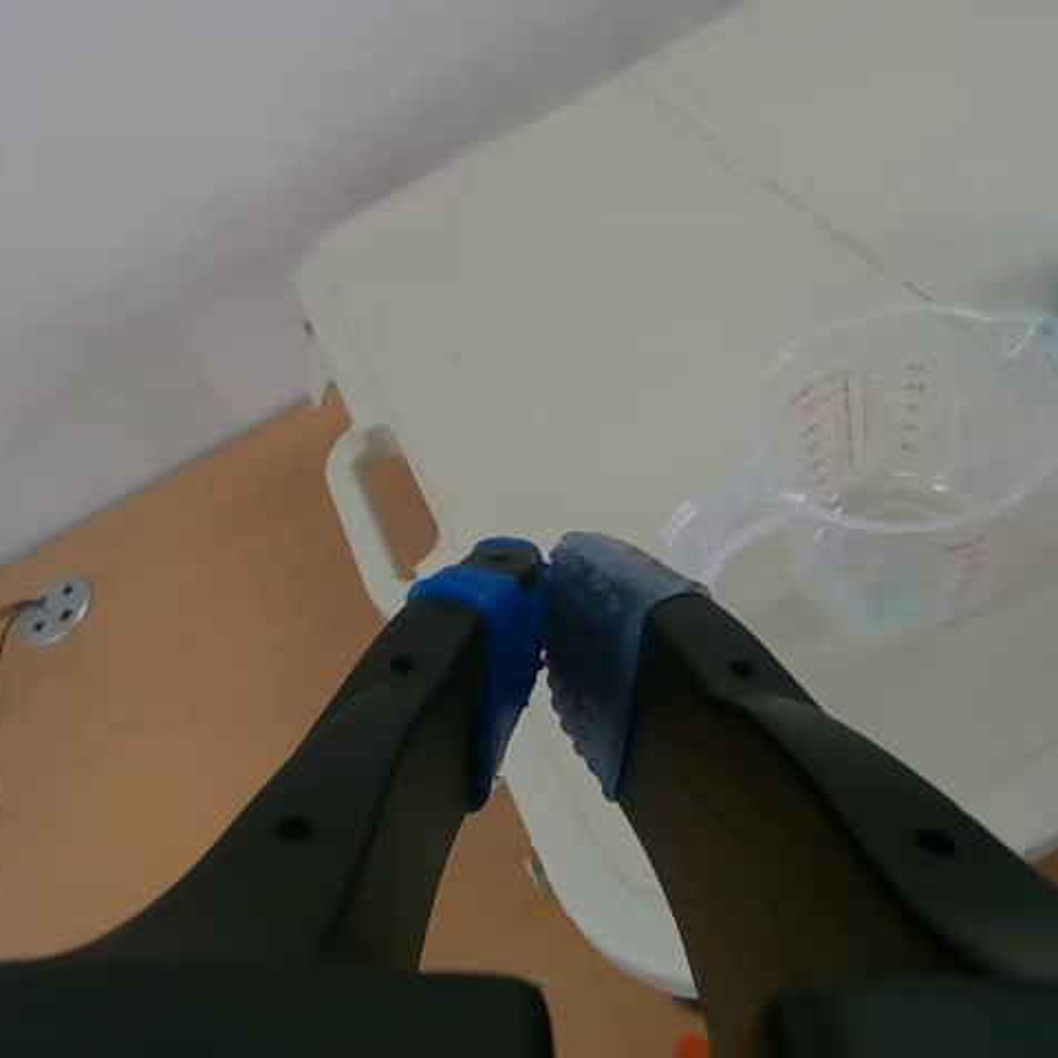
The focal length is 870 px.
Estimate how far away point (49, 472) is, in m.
0.82
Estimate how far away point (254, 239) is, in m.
0.74
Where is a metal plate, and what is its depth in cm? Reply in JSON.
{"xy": [47, 622], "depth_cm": 79.5}
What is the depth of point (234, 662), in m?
0.69
